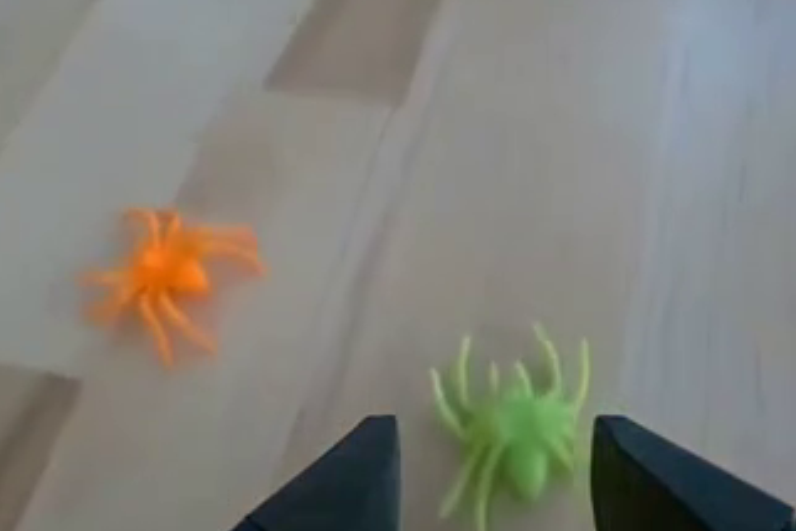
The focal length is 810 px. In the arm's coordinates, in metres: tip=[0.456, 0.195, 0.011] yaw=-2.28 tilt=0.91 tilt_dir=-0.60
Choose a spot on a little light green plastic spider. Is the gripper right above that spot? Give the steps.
Little light green plastic spider: pixel (508, 433)
Where the gripper would land: (514, 482)
Gap right in the image ≈ -0.002 m
Gap up in the image ≈ 0.008 m
Image right, in the arm's axes = (cos(yaw), sin(yaw)) = (cos(-2.28), sin(-2.28)) = (-0.651, -0.759)
Image up, in the arm's axes = (-sin(yaw), cos(yaw)) = (0.759, -0.651)
Move = gap right × image right + gap up × image up = -0.002 × (-0.651, -0.759) + 0.008 × (0.759, -0.651) = (0.007, -0.004) m
Goal = tip + move = (0.456, 0.195) + (0.007, -0.004) = (0.463, 0.191) m
Length of the move = √(0.007² + (-0.004)²) = 0.008 m
Lined up (within 0.02 m)? 0.008 < 0.02, so yes
